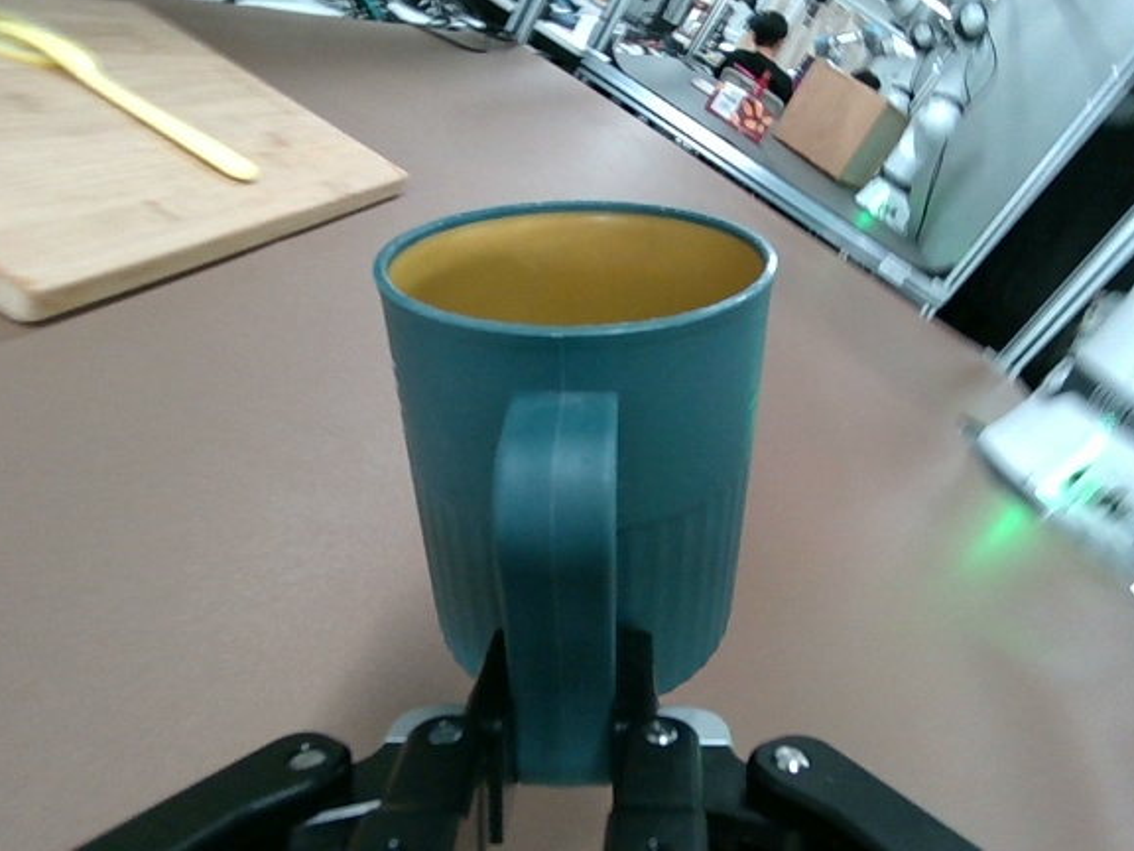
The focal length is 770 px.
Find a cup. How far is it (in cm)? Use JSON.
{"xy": [575, 343], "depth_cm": 11.6}
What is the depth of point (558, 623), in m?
0.115
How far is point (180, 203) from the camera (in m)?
0.382
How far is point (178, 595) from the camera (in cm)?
23.7
